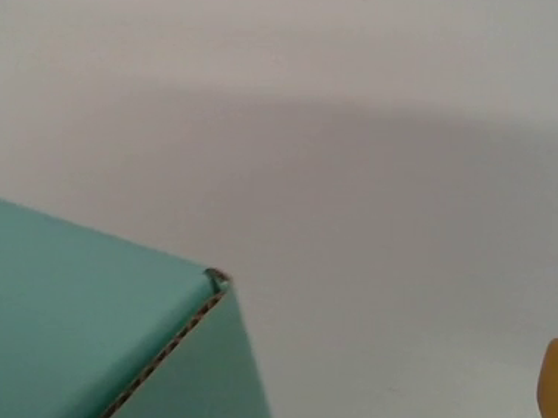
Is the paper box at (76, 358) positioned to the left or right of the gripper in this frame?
Left.

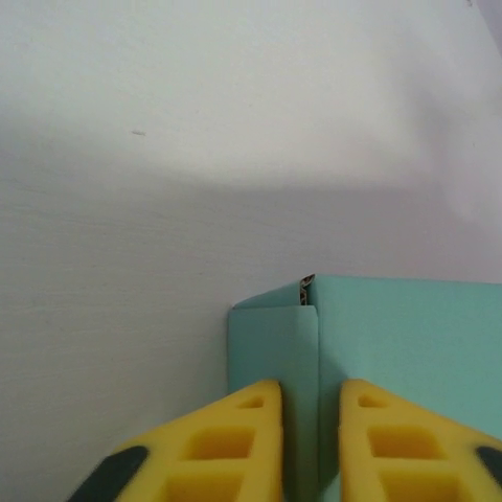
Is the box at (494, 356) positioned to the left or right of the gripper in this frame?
Right.

